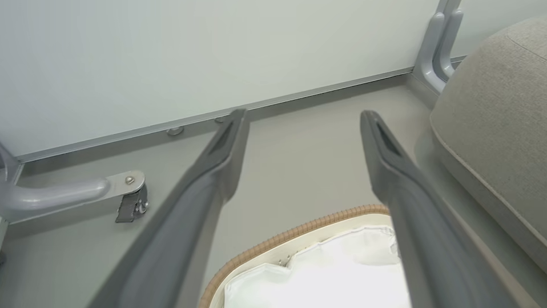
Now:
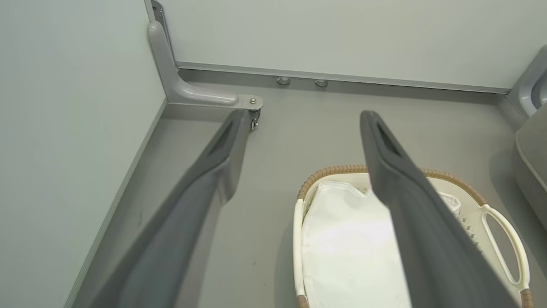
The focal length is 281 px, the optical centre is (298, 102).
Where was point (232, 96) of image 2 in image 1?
[99, 184]
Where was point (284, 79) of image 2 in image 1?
[174, 129]
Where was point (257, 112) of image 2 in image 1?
[140, 192]
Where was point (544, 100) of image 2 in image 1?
[446, 69]
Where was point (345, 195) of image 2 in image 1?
[266, 275]
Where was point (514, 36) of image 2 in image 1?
[400, 16]
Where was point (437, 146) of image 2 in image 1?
[360, 151]
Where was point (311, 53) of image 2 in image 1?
[191, 94]
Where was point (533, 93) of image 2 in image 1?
[434, 65]
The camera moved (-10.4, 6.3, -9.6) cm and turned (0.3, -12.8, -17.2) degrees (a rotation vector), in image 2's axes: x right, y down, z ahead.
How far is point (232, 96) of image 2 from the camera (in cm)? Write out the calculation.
Same point in image 1: (99, 184)
Lens distortion: too large to triangulate
Depth by eye ≈ 61.8 cm
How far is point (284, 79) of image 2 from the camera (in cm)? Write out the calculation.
Same point in image 1: (174, 129)
Lens distortion: small
With the camera's turn undone = (174, 129) rotated by (-0.3, 12.8, 17.2) degrees = (240, 102)
Shift in x = 240 − 284 = -44 px
Pixels from centre = 240 − 298 = -58 px
Depth = (focal length × move right − pixels from centre × move ahead) ÷ shift = (281 × (-10.4) − (-58) × (-9.6)) ÷ (-44) = (-2922.4 − 556.8) ÷ (-44) = -3479.2 ÷ (-44) = 79.1 cm
